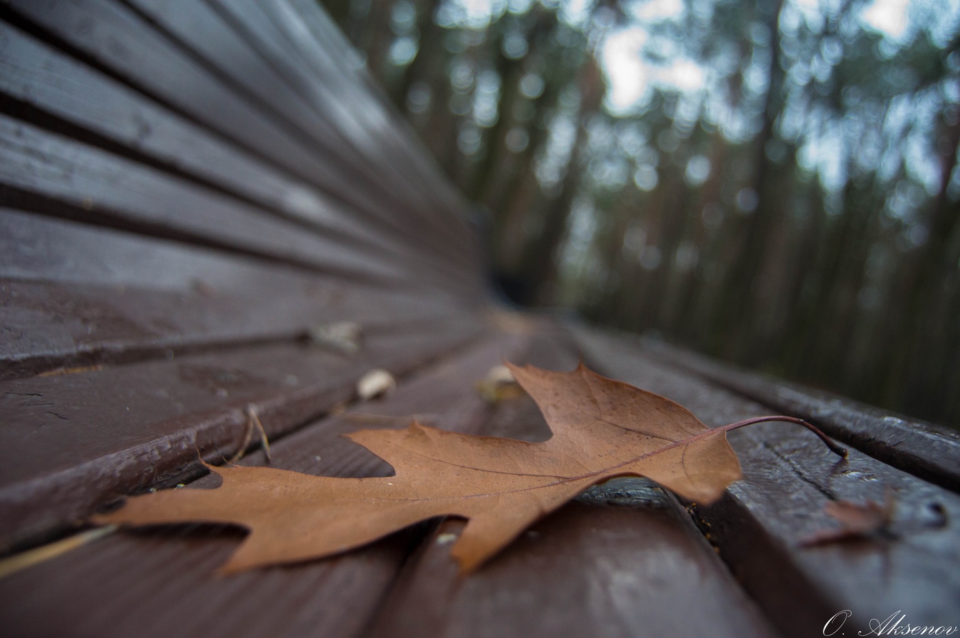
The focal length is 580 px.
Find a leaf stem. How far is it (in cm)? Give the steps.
Position in the image: (791, 420)
Endpoints: (719, 428), (846, 448)
Span in pixels = √((846 − 719)² + (448 − 428)²) = 129 px
Actual span ≈ 2.8 cm
Depth = focal length × actual span / span in pixels = 580 × 2.8 / 129 = 12.6 cm
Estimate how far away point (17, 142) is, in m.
0.156
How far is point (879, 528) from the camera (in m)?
0.093
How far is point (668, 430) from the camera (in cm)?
12.2
